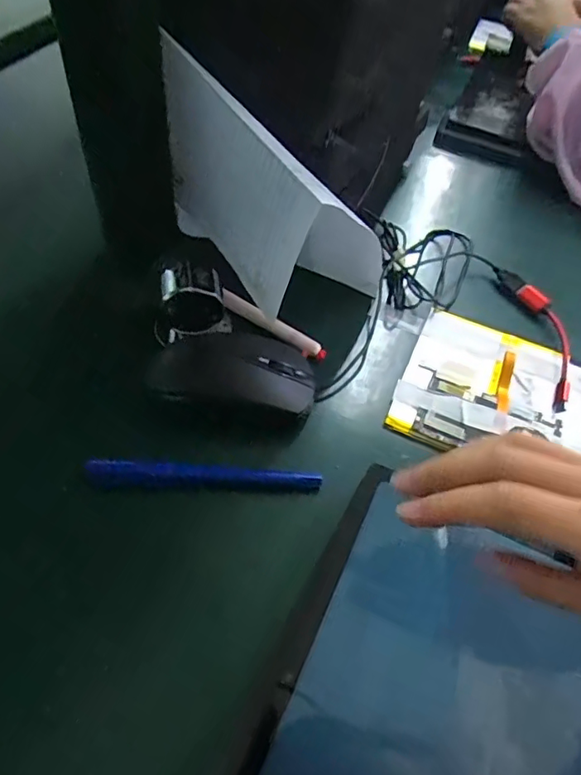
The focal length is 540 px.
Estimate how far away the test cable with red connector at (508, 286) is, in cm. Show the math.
Edge pixels: (375, 231), (571, 357)
Real span parallel to the image plane ≈ 18.8 cm
Span in pixels = √((571 - 375)² + (357 - 231)²) = 233 px
Distance = focal length × real span / span in pixels = 540 × 18.8 / 233 = 43.6 cm
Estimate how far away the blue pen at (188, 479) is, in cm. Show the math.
Edge pixels: (83, 473), (322, 482)
Real span parallel to the image plane ≈ 14.2 cm
Span in pixels = √((322 - 83)² + (482 - 473)²) = 239 px
Distance = focal length × real span / span in pixels = 540 × 14.2 / 239 = 32.1 cm
